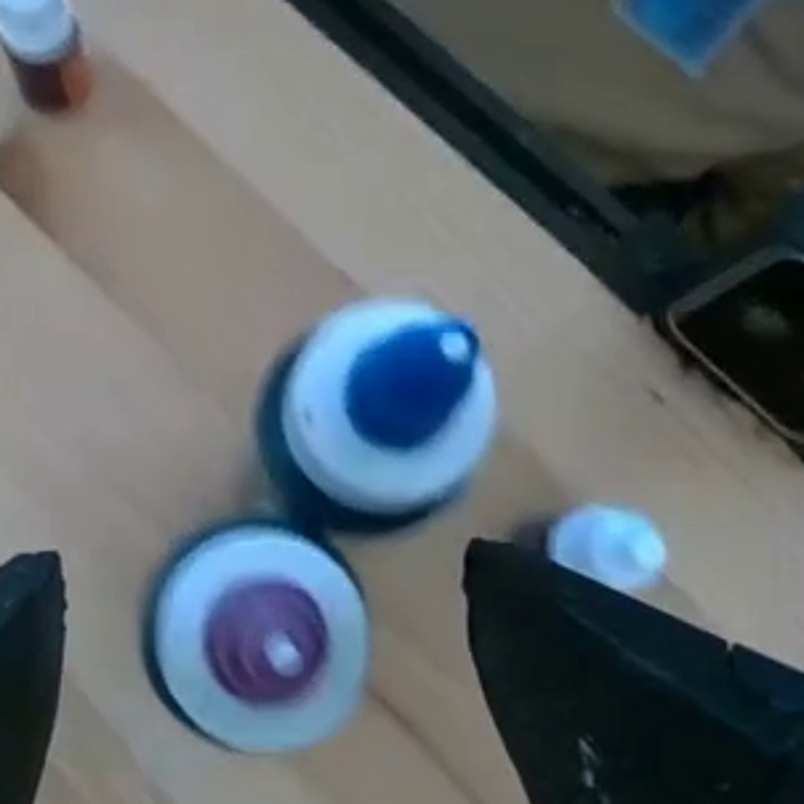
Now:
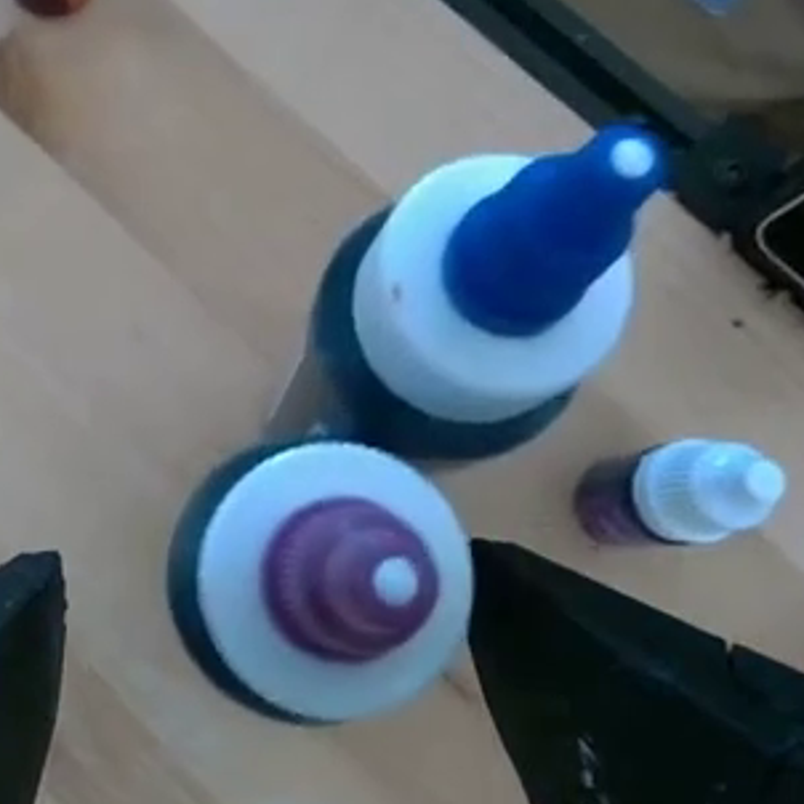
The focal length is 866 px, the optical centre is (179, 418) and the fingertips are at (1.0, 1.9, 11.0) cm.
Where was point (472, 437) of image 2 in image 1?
[375, 522]
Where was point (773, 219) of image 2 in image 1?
[681, 312]
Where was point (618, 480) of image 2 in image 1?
[538, 538]
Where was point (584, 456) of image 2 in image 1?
[510, 513]
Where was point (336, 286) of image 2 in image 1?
[269, 395]
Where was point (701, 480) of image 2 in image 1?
[598, 547]
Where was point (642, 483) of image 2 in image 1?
[552, 546]
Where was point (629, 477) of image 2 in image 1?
[544, 538]
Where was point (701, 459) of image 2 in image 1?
[601, 527]
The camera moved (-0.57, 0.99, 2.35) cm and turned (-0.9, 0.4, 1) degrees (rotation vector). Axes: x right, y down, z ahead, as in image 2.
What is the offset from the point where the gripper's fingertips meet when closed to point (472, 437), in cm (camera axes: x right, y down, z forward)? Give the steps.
In image 1: (375, 522)
Lens distortion: small
With the camera's turn undone = (375, 522) rotated by (0.9, -0.4, -1) degrees = (370, 505)
Parallax in x = 370 - 472 = -102 px
Pixels from centre = 370 - 179 = 191 px
Depth = (focal length × move right - pixels from centre × move ahead) / parallax = (866 × (-0.57) - 191 × 2.35) / (-102) = (-493.62 - 448.85) / (-102) = -942.47 / (-102) = 9.2 cm
Right of the camera = (x - centre x) × depth / focal length = (472 - 179) × 9.2 / 866 = 3.1 cm
Down from the camera = (y - centre y) × depth / focal length = (437 - 418) × 9.2 / 866 = 0.2 cm
Offset = (right, down, depth) - fingertips = (3.1, 0.2, 9.2) - (1.0, 1.9, 11.0) = (2.1, -1.7, -1.8) cm
Would the fingertips close on that exact spot? no
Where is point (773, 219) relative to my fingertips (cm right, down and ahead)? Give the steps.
In image 1: (681, 312)
Lens distortion: small
With the camera's turn undone = (681, 312) rotated by (0.9, -0.4, -1) degrees = (672, 290)
Parallax in x = 672 - 773 = -101 px
Pixels from centre = 672 - 179 = 493 px
Depth = (focal length × move right - pixels from centre × move ahead) / parallax = (866 × (-0.57) - 493 × 2.35) / (-101) = (-493.62 - 1158.55) / (-101) = -1652.17 / (-101) = 16.4 cm
Right of the camera = (x - centre x) × depth / focal length = (773 - 179) × 16.4 / 866 = 11.2 cm
Down from the camera = (y - centre y) × depth / focal length = (219 - 418) × 16.4 / 866 = -3.8 cm
Offset = (right, down, depth) - fingertips = (11.2, -3.8, 16.4) - (1.0, 1.9, 11.0) = (10.2, -5.7, 5.4) cm
Would the fingertips close on that exact spot? no
